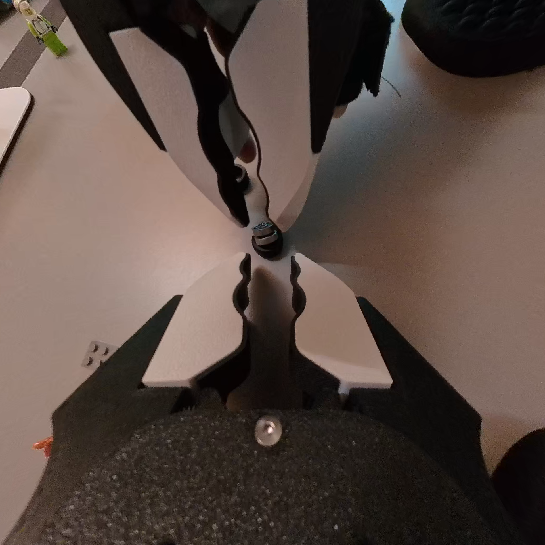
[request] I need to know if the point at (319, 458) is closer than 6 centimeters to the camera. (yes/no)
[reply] yes
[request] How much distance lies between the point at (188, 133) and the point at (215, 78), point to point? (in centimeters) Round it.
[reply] They're about 2 centimeters apart.
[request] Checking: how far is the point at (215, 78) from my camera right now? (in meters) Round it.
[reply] Its depth is about 0.09 meters.
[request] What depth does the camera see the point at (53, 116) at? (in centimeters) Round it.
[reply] Approximately 23 centimeters.
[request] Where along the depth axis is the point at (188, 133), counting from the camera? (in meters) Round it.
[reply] Somewhere near 0.10 meters.
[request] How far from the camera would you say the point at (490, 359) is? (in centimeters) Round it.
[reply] I'd say 12 centimeters.
